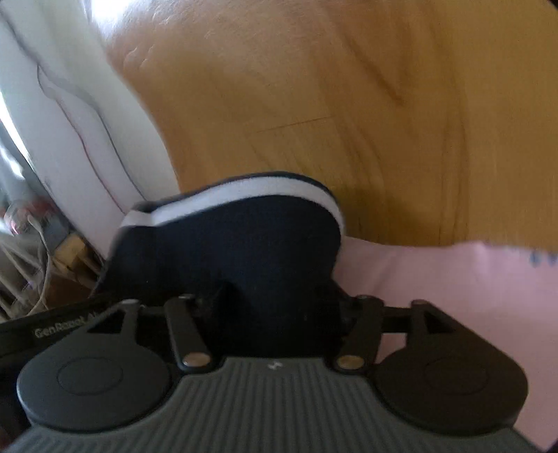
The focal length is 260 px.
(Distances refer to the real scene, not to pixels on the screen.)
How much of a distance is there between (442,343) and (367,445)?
1.63 inches

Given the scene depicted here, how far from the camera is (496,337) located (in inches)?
3.39

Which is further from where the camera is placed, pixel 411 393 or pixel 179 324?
pixel 179 324

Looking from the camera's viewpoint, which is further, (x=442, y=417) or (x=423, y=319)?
(x=423, y=319)

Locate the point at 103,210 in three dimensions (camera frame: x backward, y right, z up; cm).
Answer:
(-39.3, -32.3, 5.2)

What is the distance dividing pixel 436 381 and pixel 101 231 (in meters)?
0.504

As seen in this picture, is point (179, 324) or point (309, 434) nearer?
point (309, 434)

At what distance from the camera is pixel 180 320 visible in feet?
0.265

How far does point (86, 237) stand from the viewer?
1.237ft

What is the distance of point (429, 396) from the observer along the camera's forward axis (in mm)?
45

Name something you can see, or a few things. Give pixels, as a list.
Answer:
- dark garment [237, 251]

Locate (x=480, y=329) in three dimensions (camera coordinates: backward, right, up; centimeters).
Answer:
(-9.2, 9.3, -4.2)

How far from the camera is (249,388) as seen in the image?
5.1cm

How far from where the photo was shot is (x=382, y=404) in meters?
0.045

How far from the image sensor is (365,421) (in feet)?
0.134

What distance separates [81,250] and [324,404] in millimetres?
493

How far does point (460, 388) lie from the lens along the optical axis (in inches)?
1.76

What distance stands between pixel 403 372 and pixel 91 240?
50.0 centimetres
